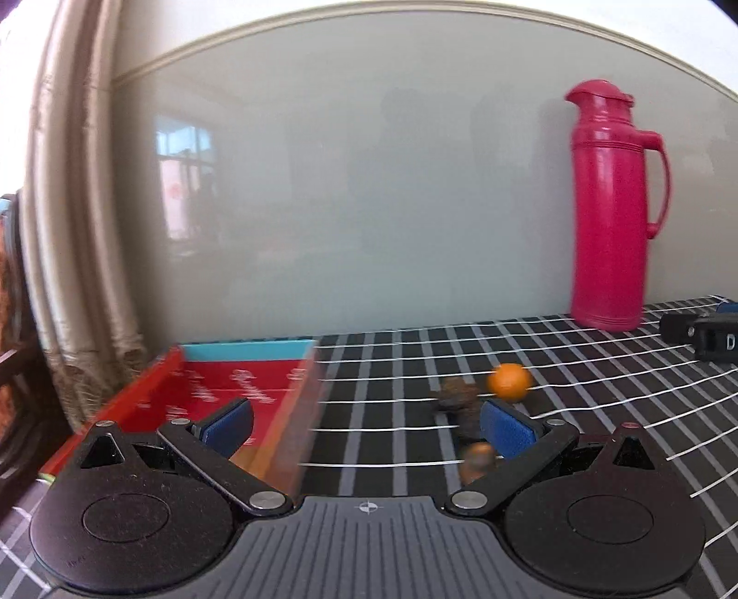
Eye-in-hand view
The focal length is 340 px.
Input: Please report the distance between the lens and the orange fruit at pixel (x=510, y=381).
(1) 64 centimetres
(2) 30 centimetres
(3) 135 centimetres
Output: 2
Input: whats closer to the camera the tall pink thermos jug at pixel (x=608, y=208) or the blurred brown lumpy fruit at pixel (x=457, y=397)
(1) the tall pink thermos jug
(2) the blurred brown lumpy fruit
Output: 2
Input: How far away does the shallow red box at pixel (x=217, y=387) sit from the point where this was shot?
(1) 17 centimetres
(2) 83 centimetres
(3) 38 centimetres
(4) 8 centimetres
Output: 3
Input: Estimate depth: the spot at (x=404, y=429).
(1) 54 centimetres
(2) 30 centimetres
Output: 2
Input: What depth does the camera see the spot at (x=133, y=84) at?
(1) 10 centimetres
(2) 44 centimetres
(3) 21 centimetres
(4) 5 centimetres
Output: 2
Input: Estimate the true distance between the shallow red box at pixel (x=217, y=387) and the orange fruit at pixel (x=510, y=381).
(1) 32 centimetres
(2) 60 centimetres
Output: 1
